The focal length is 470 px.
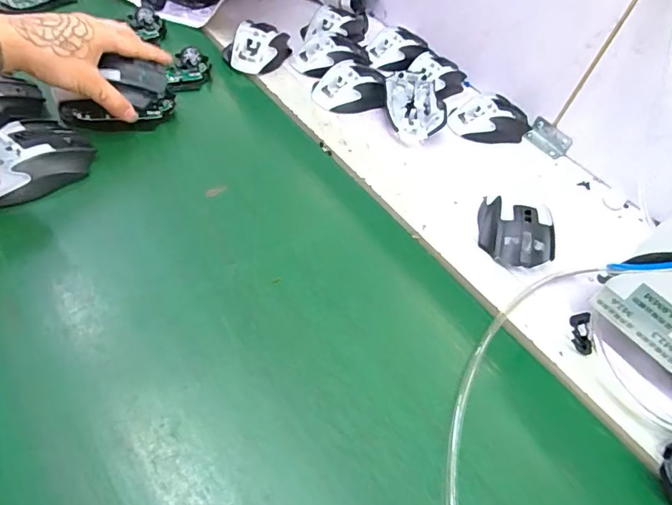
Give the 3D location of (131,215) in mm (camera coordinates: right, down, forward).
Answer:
(-190, -34, 437)

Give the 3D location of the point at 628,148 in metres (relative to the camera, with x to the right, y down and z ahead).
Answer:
(0.363, -0.128, 0.583)

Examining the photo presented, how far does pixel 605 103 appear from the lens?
22.78 inches

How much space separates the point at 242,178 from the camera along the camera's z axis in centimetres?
49.0

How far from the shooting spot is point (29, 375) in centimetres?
32.9

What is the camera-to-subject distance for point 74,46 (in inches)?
16.80

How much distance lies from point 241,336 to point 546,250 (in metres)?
0.307

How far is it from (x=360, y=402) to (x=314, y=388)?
37 mm

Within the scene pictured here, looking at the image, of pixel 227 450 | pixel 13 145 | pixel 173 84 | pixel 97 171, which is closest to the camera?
pixel 227 450

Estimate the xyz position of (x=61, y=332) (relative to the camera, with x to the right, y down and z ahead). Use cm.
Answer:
(-20.6, 6.0, 35.2)

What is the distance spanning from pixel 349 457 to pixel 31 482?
20.1 centimetres

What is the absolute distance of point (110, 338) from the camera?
0.359 metres

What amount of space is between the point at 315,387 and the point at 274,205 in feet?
0.630

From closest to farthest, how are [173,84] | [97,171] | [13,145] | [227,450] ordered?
1. [227,450]
2. [13,145]
3. [97,171]
4. [173,84]

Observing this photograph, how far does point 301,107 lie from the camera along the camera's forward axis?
0.592 meters

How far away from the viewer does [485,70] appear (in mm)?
682

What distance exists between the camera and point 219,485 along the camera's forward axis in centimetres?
31.0

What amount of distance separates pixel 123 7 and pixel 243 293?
0.499 m

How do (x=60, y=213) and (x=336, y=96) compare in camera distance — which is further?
(x=336, y=96)

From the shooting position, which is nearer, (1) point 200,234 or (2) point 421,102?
(1) point 200,234

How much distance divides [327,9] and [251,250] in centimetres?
45.1

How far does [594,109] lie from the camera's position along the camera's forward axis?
1.934 feet

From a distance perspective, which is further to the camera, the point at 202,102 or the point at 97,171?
the point at 202,102
